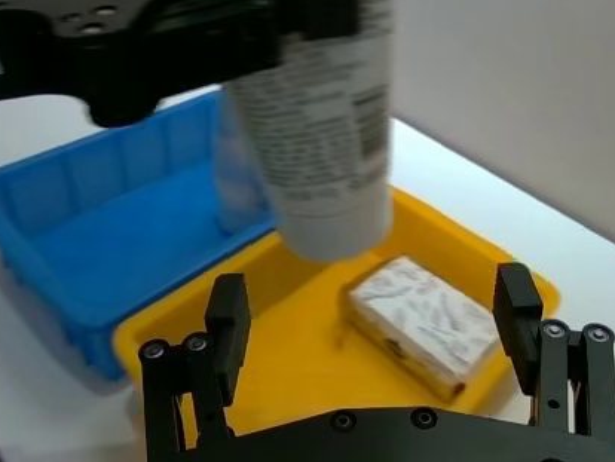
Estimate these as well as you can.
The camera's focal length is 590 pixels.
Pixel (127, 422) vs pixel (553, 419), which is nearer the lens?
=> When pixel (127, 422) and pixel (553, 419) are compared by distance to the camera, the closer is pixel (553, 419).
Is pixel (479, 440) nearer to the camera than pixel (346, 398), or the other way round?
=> Of pixel (346, 398) and pixel (479, 440), the camera is closer to pixel (479, 440).
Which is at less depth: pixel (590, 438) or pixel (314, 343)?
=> Of pixel (590, 438) and pixel (314, 343), the one in front from the camera's view is pixel (590, 438).
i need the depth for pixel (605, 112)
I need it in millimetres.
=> In camera coordinates, pixel (605, 112) has a depth of 505 mm.
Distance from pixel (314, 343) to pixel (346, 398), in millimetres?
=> The segment joining pixel (346, 398) and pixel (314, 343) has a length of 49 mm.
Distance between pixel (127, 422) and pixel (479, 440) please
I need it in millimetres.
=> The actual distance between pixel (127, 422) and pixel (479, 440) is close to 316 mm.
